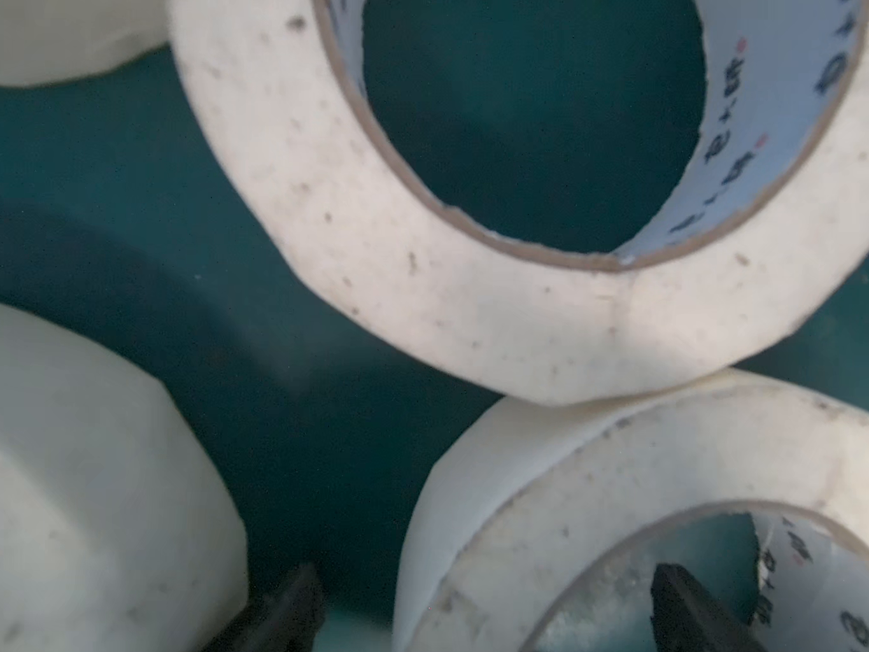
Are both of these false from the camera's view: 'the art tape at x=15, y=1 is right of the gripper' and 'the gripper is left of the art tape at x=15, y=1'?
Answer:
yes
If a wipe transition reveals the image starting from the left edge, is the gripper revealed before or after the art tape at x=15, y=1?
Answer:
after
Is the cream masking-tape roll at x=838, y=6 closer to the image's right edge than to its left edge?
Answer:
yes
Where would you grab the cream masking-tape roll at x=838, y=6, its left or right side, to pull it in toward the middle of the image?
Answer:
left
